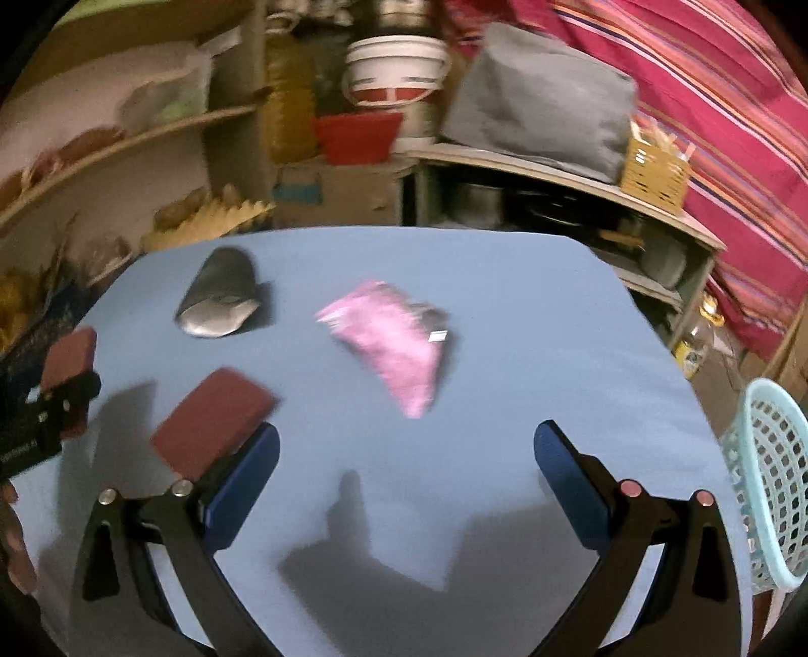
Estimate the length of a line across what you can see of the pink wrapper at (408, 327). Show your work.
Real span ≈ 5.7 cm
Opposite edges: (369, 364), (432, 306)
Span in pixels = √((432 - 369)² + (364 - 306)²) = 86 px
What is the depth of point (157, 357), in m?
0.214
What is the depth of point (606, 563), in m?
0.041
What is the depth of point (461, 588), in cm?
10.6
